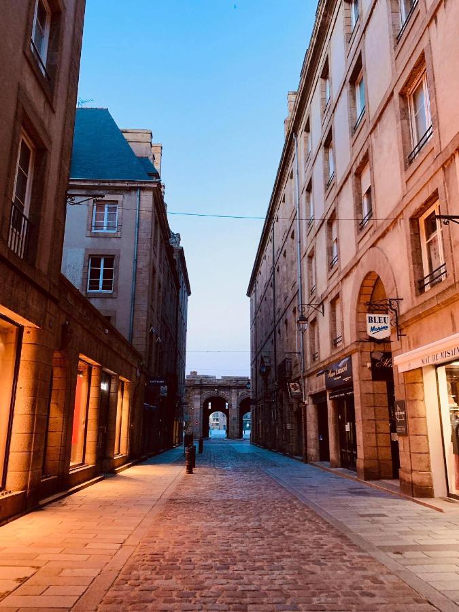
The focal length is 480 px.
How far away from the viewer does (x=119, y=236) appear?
78.4 feet

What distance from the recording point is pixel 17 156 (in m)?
8.35

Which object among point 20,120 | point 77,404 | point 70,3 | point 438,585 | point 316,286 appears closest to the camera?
point 438,585

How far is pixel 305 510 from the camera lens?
931 centimetres

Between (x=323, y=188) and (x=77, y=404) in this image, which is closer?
(x=77, y=404)

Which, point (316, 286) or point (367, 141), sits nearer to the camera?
point (367, 141)

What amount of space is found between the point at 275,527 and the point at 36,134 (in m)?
8.32

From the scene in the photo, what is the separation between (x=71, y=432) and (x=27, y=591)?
692 cm

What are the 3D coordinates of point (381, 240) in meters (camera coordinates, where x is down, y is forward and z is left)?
(-1.72, 12.59, -3.98)

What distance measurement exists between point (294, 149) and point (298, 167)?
62.7 inches

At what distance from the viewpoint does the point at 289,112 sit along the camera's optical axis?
29328 millimetres

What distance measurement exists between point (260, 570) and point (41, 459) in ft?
18.1

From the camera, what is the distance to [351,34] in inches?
622

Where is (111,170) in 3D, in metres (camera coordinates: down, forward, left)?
(-7.14, 25.22, 6.22)

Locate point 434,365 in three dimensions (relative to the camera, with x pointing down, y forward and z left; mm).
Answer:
(1294, 10422, -4465)

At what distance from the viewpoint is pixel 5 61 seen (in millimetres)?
7797

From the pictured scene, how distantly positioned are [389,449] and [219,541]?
8.09m

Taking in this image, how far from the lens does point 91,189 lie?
79.7 ft

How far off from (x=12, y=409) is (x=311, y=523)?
5.53m

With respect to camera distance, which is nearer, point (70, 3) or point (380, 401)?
point (70, 3)

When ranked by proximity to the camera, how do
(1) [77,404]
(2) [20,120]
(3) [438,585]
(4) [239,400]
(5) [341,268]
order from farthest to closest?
(4) [239,400], (5) [341,268], (1) [77,404], (2) [20,120], (3) [438,585]

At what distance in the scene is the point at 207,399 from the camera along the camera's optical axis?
6088cm

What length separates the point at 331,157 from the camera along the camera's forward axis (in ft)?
61.0
